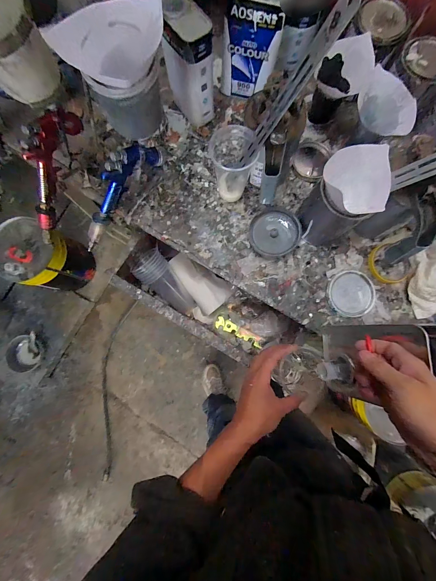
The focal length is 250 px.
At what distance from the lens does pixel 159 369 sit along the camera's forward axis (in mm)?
1311

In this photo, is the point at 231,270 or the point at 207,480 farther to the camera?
the point at 231,270

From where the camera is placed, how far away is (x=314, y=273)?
0.533 metres

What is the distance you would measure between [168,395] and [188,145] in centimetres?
114.4

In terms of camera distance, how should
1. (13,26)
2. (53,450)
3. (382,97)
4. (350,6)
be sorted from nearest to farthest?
1. (350,6)
2. (13,26)
3. (382,97)
4. (53,450)

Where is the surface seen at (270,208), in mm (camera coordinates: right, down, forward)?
(113, -175, 542)

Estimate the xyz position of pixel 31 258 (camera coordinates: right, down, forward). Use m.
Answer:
(-0.736, -0.126, 0.997)

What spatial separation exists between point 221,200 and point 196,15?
298 millimetres

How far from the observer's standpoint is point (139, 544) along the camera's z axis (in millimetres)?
267

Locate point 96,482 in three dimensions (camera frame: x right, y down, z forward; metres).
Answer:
(-0.585, 0.928, 1.219)

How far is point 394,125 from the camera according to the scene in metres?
0.501

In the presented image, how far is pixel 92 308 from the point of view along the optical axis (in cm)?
134.2

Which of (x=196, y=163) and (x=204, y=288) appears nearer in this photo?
(x=196, y=163)

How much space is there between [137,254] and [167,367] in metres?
0.823

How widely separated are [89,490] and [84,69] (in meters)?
1.576

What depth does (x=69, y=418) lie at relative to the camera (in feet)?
4.271

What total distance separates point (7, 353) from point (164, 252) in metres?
1.108

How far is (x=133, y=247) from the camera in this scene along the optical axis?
620 mm

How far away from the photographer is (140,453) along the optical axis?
4.104ft

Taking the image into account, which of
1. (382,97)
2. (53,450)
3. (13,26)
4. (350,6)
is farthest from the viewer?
(53,450)

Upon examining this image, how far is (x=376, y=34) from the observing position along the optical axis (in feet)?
1.610

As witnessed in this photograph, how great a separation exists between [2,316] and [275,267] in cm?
136.6

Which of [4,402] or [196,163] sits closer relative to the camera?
[196,163]
